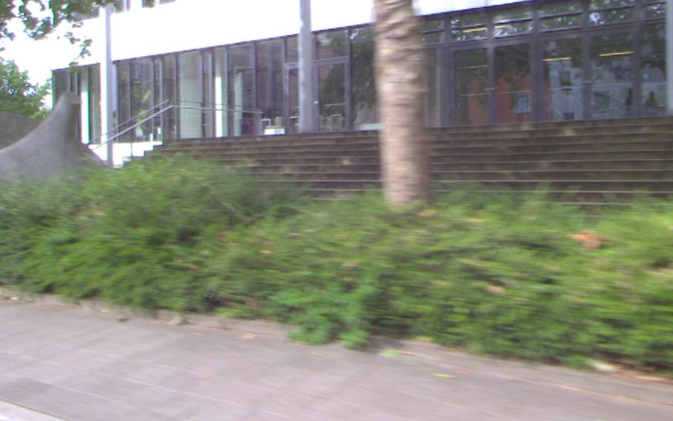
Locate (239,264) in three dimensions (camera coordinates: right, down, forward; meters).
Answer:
(-0.83, 0.45, 5.89)

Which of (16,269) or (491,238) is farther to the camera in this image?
(16,269)

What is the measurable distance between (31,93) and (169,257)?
4929 cm

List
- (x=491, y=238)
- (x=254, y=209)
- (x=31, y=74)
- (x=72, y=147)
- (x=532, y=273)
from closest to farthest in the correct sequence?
1. (x=532, y=273)
2. (x=491, y=238)
3. (x=254, y=209)
4. (x=72, y=147)
5. (x=31, y=74)

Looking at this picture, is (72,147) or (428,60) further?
(72,147)

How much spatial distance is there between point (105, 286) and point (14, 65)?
48.0 metres

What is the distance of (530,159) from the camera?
11782mm

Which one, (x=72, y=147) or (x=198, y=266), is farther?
(x=72, y=147)

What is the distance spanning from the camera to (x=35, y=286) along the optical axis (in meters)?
6.92

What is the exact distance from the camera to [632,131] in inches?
461

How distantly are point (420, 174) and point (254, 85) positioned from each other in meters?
23.0

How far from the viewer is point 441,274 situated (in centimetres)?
482

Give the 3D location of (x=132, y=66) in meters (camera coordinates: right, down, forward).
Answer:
(-7.86, -5.32, 25.79)

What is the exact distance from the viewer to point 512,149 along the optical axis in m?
12.3

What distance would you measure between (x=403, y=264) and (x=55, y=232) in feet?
13.4

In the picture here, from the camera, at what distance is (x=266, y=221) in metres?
6.91

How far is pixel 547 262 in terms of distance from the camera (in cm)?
481

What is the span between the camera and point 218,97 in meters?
24.3

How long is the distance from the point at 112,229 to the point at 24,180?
2.53 meters

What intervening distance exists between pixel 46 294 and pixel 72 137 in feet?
11.2

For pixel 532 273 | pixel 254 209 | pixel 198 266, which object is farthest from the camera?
pixel 254 209

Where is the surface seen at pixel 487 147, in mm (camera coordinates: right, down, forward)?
(2854, -1149, 12529)

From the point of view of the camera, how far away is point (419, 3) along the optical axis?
532cm
